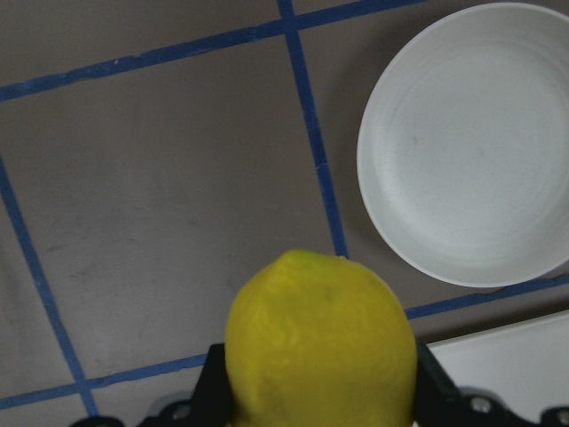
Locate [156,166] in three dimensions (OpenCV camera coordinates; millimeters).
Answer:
(-97, -36, 312)

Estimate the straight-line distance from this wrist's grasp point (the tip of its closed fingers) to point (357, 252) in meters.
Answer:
0.179

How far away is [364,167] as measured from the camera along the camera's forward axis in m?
0.292

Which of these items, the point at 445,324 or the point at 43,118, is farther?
the point at 445,324

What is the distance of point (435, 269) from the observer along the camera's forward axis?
31.0cm

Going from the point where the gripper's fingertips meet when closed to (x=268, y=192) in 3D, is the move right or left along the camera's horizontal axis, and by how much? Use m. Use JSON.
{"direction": "left", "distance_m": 0.026}

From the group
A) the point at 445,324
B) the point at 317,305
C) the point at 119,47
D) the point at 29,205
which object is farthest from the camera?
the point at 445,324

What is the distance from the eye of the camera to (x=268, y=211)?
1.055ft

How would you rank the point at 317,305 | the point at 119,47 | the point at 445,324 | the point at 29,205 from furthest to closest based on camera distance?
the point at 445,324
the point at 29,205
the point at 119,47
the point at 317,305

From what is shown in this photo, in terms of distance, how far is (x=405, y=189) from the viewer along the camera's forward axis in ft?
1.034

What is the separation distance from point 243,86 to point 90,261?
7.12 inches

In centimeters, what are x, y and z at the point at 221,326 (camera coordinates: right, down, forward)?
(-5.3, 9.2, 34.1)

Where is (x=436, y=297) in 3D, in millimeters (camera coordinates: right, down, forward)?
(124, 68, 341)

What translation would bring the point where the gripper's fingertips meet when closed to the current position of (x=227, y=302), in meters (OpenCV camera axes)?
(-0.060, 0.013, 0.176)

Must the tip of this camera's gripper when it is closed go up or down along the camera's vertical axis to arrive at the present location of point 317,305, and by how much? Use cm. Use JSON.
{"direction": "up", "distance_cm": 2.9}

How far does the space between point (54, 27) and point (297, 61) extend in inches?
6.79

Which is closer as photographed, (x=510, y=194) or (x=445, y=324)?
(x=510, y=194)

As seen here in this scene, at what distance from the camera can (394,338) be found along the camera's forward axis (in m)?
0.133

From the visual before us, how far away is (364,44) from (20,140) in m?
0.263

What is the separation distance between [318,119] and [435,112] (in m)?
0.086

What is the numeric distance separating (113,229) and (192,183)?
0.238ft

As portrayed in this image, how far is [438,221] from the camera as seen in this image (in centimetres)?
32.2

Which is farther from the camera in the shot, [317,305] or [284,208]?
[284,208]

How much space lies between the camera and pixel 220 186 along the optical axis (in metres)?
0.316

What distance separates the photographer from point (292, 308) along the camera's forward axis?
0.427 ft

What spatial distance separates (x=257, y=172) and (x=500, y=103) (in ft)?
0.617

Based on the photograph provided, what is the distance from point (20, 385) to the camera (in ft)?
1.138
